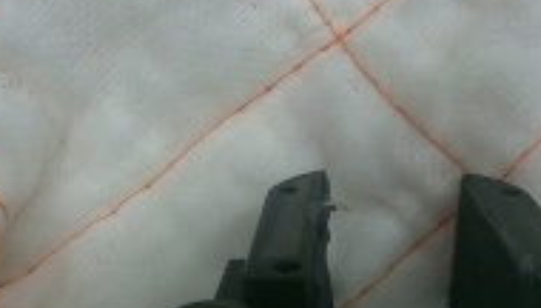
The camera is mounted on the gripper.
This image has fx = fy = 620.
> From where this photo was taken, how far away is the point at [459, 24] in millimetres?
109 mm
> Which one is closer to the lens, the point at [132, 258] or the point at [283, 249], in this image?
the point at [283, 249]
> Measure the straight-line distance from the point at [459, 24] to the point at [283, 249]. Use millimetres.
57 mm
> Straight-line distance, the point at [400, 269] to the point at [297, 109] in millimetres?
33 mm
